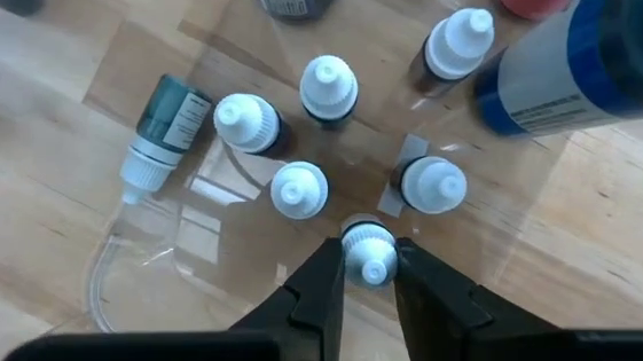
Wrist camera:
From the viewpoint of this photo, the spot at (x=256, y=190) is 152 mm away.
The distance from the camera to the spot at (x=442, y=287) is 72 mm.
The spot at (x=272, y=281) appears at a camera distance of 152 mm.
